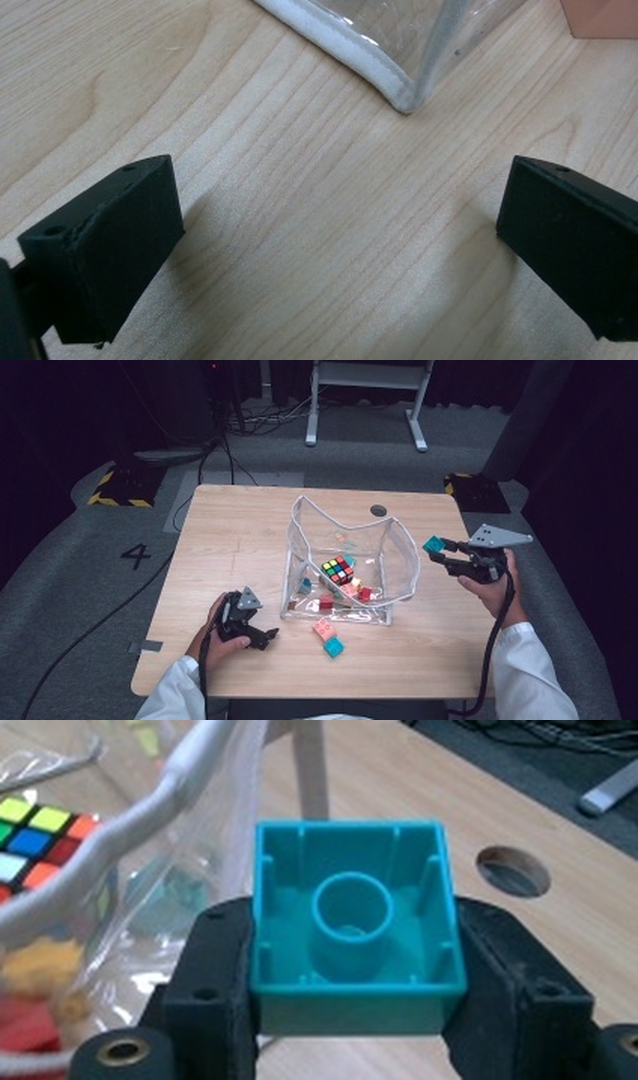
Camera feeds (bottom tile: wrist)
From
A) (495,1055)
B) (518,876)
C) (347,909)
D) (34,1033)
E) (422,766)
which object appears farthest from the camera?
(422,766)

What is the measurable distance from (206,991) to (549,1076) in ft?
0.135

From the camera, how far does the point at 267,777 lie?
43.2cm

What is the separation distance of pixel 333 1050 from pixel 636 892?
9.74 inches

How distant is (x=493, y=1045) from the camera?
3.02 inches

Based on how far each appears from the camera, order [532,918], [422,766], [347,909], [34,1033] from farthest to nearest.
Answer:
1. [422,766]
2. [532,918]
3. [34,1033]
4. [347,909]

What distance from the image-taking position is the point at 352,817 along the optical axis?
0.418 m

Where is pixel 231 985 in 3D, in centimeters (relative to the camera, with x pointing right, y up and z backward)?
(-1.1, -1.0, -7.4)

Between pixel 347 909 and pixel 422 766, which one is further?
pixel 422 766

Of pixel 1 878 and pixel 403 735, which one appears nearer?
pixel 1 878

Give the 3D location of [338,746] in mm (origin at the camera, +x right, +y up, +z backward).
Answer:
(15, 118, -473)

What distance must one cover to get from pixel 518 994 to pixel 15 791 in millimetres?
381

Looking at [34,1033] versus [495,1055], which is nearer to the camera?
[495,1055]

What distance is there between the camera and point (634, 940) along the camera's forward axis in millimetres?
378

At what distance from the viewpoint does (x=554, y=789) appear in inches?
65.53

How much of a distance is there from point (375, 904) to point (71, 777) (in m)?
0.354

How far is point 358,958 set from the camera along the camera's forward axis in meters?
0.090

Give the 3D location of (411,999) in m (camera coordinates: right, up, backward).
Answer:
(0.013, -0.014, -0.086)

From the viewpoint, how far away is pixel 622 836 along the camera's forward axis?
156.3 centimetres

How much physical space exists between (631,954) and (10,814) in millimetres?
350

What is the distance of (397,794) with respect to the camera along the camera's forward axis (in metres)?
0.443

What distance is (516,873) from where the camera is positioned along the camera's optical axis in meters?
0.409

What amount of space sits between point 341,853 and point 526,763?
5.816 ft
